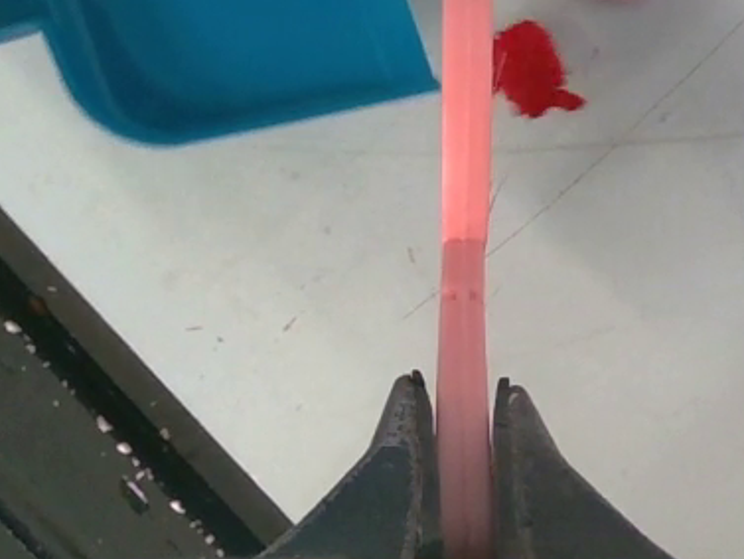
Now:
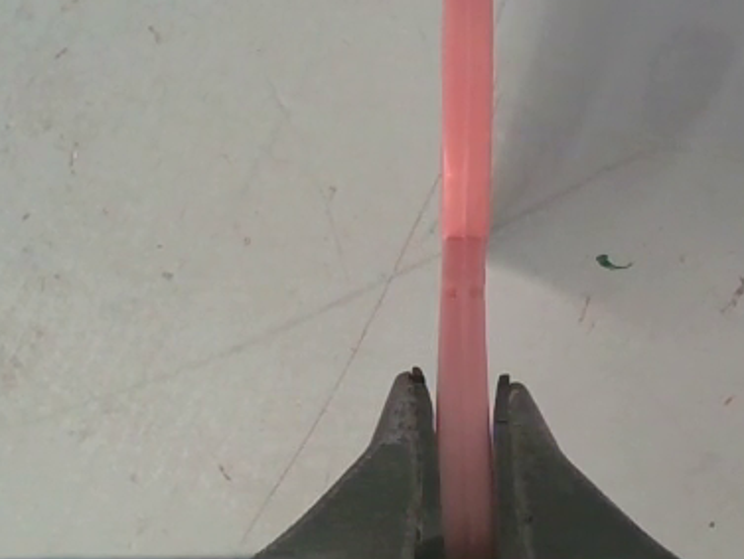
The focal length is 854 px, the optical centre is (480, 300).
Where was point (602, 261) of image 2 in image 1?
out of view
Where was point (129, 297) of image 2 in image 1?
hidden
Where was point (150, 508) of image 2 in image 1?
[333, 262]
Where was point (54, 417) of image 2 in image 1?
[271, 152]
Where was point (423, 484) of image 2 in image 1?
on the gripper
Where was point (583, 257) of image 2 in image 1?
out of view
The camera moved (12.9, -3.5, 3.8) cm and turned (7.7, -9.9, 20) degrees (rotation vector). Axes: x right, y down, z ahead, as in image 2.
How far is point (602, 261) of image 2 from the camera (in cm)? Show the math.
In image 1: out of view, so can't triangulate
Estimated depth ≈ 29.9 cm
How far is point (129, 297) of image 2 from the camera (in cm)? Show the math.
In image 1: hidden, so can't triangulate
Estimated depth ≈ 31.6 cm
